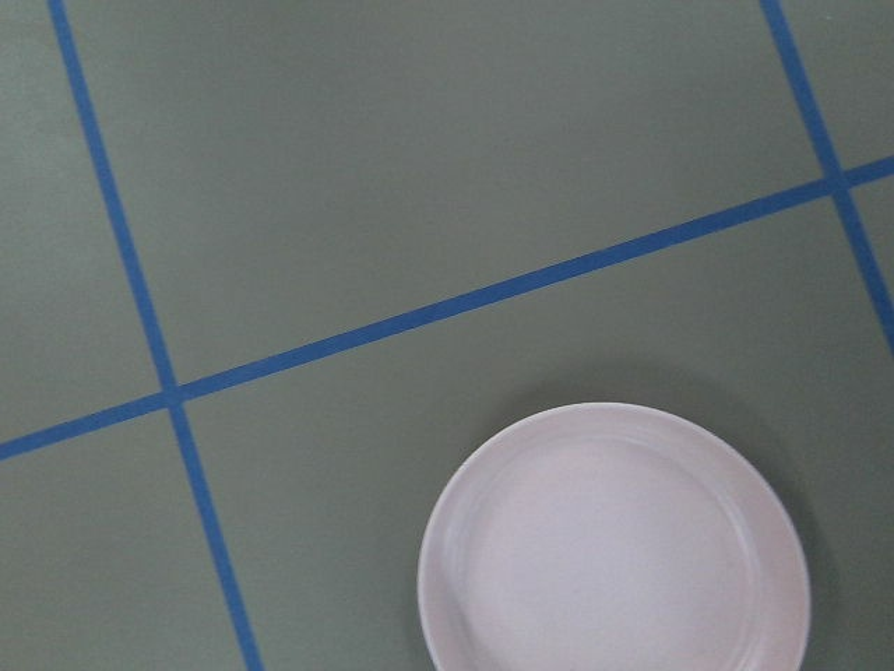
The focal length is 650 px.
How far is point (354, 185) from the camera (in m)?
0.385
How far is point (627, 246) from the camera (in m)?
0.366
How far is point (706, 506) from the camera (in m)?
0.349
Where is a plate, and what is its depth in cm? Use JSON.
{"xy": [604, 537], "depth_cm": 35.6}
